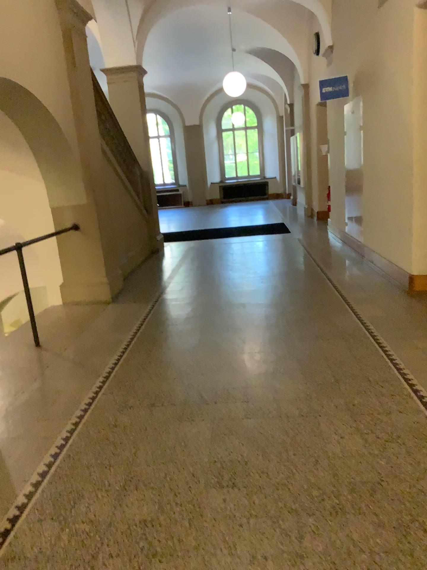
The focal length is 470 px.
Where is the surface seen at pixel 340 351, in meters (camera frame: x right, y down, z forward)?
(0.97, 0.55, 3.60)

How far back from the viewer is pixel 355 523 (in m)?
1.92

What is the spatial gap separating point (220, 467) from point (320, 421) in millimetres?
675

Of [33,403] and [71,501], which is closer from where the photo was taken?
[71,501]

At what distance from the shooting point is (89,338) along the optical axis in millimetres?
4414

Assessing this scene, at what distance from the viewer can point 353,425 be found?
261cm

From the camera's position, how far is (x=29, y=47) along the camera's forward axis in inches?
164

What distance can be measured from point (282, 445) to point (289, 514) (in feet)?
1.67

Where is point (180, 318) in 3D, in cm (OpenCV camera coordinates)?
(-32, 40, 473)

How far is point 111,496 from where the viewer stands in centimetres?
221

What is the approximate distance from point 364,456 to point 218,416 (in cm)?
88

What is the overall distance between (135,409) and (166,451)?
54 centimetres

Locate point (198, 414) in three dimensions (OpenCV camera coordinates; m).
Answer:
(-0.09, 0.82, 2.89)

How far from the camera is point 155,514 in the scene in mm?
2074

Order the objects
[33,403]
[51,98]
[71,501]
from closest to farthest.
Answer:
1. [71,501]
2. [33,403]
3. [51,98]

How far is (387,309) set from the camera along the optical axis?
4.38 metres

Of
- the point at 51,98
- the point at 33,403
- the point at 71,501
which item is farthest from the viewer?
the point at 51,98

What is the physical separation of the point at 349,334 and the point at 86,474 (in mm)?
2395

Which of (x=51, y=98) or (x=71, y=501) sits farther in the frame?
(x=51, y=98)

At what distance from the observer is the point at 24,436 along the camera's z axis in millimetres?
2795

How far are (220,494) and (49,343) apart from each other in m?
2.73

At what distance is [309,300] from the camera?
4.87 meters
